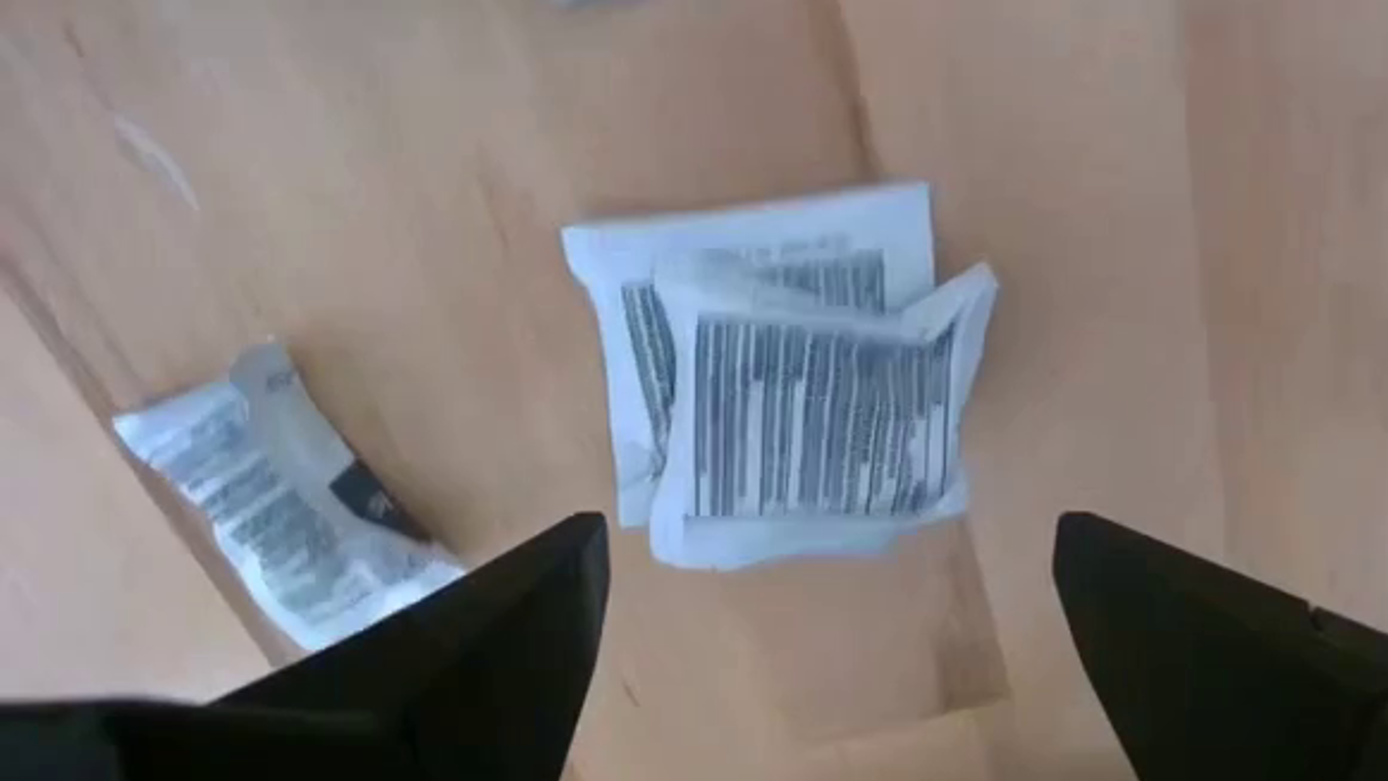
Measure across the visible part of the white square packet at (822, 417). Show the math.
Actual span ≈ 4.9 cm
Edge pixels: (674, 417), (959, 417)
Span in the image = 959 - 674 = 285 px
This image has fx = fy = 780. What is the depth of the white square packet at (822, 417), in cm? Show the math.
Distance = focal length * actual span / span in the image = 780 * 4.9 / 285 = 13.4 cm
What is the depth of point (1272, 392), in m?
0.134
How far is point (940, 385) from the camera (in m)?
0.131
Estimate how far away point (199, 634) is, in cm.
14.9
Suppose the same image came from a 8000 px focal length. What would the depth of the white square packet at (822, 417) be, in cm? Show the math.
Distance = focal length * actual span / span in the image = 8000 * 4.9 / 285 = 137.5 cm
